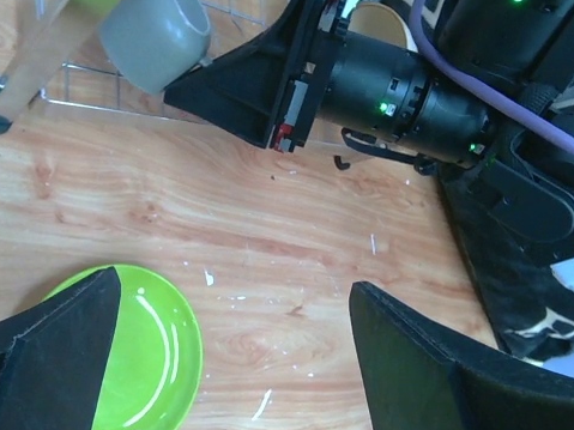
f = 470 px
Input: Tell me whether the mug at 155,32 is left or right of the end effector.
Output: That's left.
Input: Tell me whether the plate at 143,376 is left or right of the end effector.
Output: That's left.
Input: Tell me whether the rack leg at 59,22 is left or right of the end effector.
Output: That's left.
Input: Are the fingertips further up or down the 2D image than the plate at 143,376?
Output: In the 2D image, the fingertips appear further up.
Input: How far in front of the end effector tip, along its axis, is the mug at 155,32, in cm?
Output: Close to 19.3 cm.
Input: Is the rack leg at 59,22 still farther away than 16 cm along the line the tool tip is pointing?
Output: No
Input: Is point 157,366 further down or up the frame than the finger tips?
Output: In the frame, point 157,366 appears further down.
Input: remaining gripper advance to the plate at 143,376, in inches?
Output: Something like 2.5 in.
